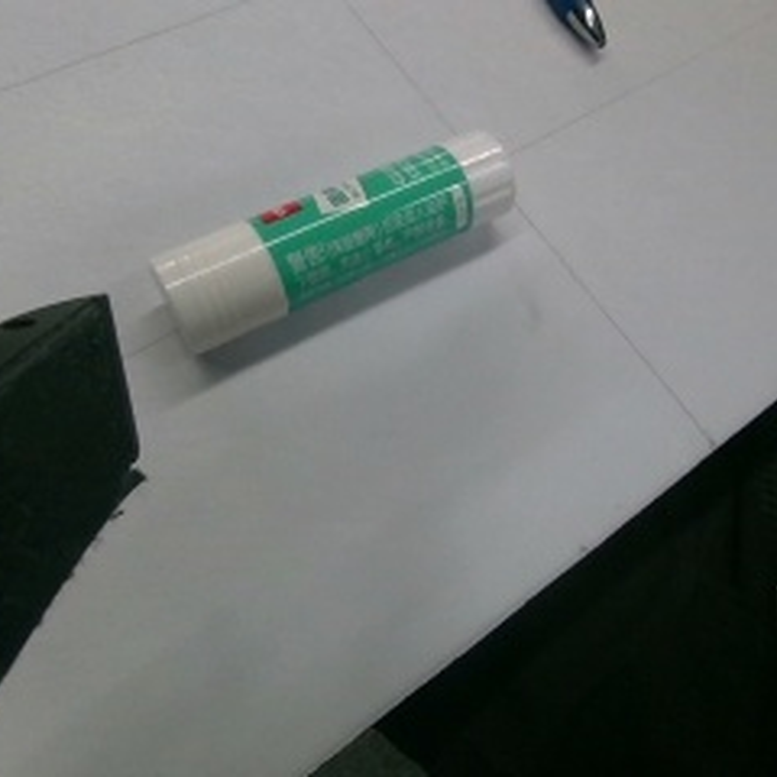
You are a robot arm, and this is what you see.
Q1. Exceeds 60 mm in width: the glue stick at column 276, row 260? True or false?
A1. False

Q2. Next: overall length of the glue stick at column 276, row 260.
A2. ~95 mm

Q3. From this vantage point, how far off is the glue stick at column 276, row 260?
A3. ~169 mm

